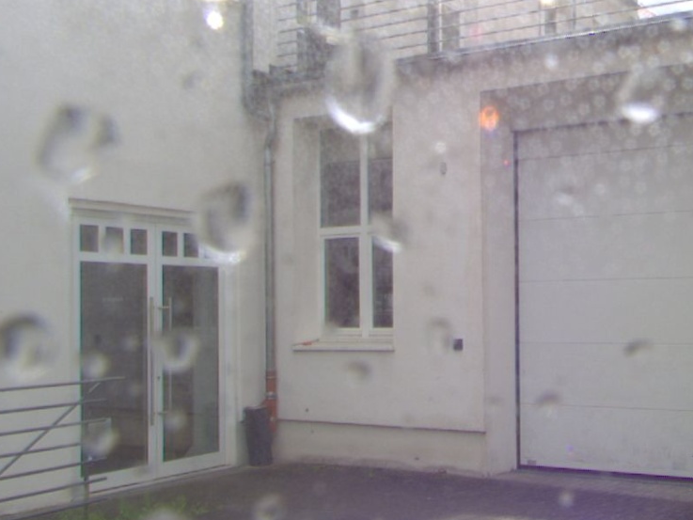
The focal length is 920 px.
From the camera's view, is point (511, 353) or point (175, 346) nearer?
point (511, 353)

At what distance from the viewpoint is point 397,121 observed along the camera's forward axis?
9.61 m

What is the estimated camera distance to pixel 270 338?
34.2 ft

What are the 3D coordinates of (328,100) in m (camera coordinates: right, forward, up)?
(-0.16, 10.18, 1.65)

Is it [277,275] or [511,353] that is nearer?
[511,353]

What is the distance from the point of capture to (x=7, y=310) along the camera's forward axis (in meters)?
8.29

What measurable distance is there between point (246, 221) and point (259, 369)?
158cm

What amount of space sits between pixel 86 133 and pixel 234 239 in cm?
202

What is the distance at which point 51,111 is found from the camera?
8.72 metres

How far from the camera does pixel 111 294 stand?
12.4 meters

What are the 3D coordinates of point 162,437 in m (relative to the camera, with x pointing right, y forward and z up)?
(-1.77, 9.62, -1.70)

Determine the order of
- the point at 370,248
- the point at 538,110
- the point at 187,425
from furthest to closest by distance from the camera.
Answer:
1. the point at 187,425
2. the point at 370,248
3. the point at 538,110

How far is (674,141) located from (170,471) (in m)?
5.89

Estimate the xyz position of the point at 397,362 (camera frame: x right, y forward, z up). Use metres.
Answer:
(0.53, 9.53, -1.01)

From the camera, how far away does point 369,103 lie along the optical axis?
32.3ft

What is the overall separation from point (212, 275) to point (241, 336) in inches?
58.7

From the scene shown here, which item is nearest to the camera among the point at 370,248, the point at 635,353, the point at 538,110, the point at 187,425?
the point at 635,353

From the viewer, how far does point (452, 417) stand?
9069mm

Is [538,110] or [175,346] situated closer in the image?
[538,110]

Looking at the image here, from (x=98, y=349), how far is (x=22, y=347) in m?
4.06

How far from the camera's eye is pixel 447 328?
912 centimetres

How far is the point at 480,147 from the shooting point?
9.00 meters

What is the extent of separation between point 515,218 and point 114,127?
3.92 metres
